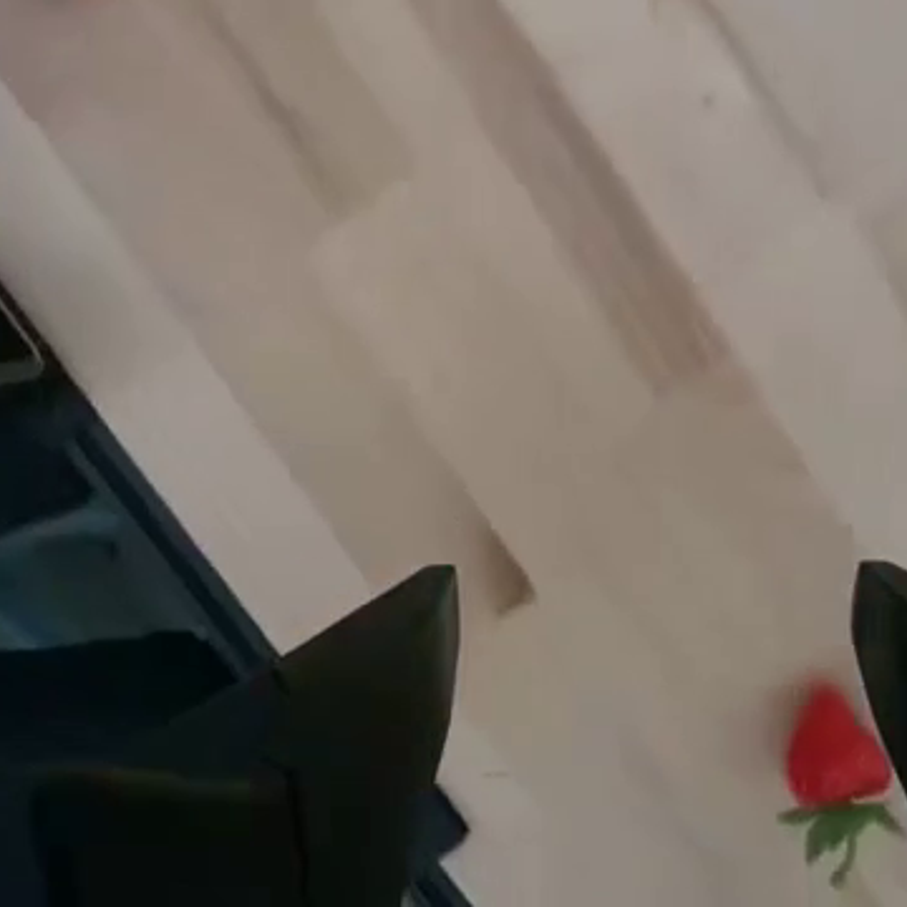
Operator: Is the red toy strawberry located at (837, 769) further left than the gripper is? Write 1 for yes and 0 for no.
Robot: 0
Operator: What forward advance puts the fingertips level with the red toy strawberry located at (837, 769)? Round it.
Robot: 10 cm.
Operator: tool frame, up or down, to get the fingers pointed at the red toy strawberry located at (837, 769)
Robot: Down.
